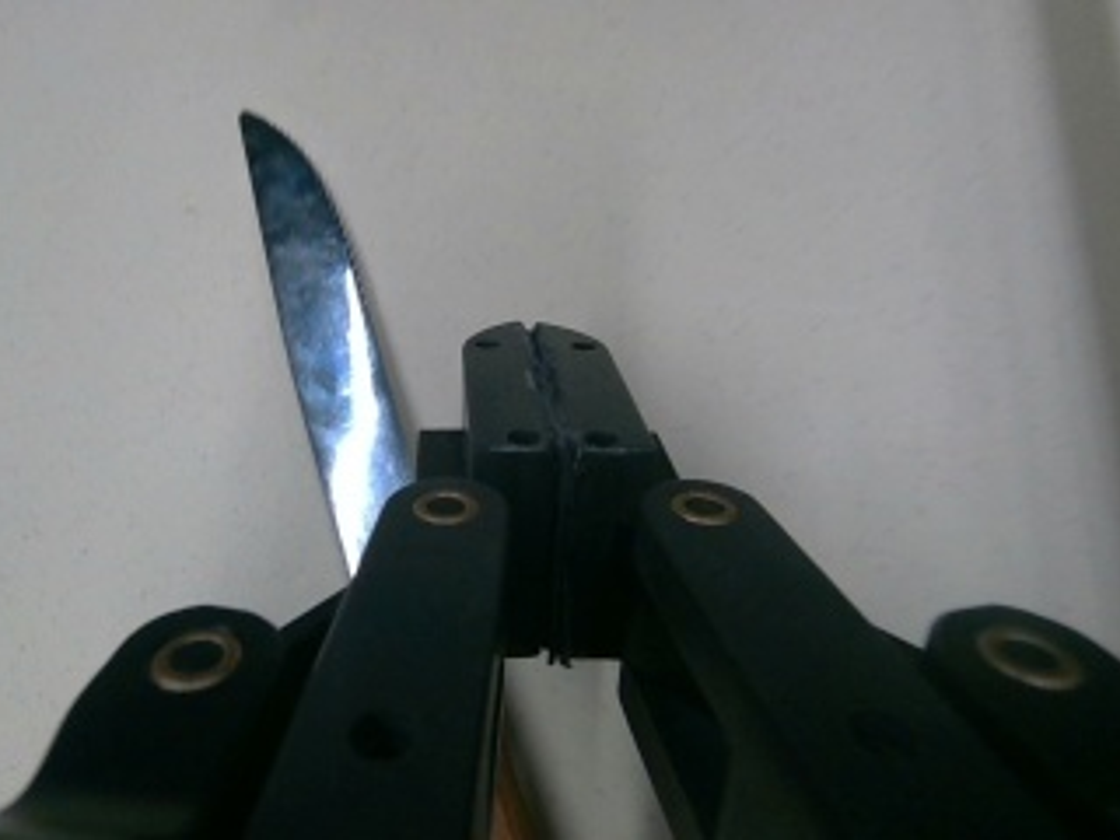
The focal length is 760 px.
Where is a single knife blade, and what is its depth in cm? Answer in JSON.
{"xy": [327, 351], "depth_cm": 12.6}
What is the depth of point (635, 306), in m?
0.119
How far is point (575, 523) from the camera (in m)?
0.082
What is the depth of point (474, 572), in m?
0.067
